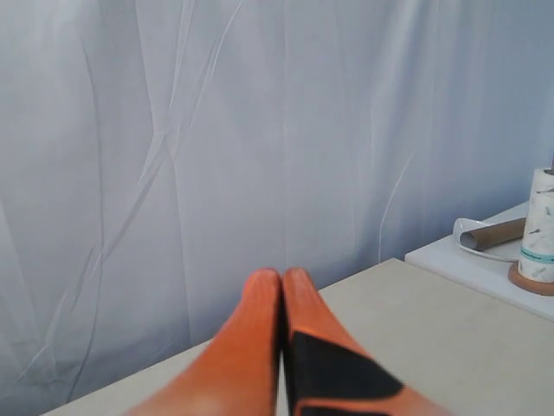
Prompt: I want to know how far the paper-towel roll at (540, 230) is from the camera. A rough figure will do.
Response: 34 inches.

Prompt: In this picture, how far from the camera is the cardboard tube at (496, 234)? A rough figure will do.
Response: 43 inches.

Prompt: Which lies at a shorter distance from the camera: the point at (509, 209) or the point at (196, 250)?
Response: The point at (196, 250).

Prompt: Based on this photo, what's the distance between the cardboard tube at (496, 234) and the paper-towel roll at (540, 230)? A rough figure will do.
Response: 9 inches.

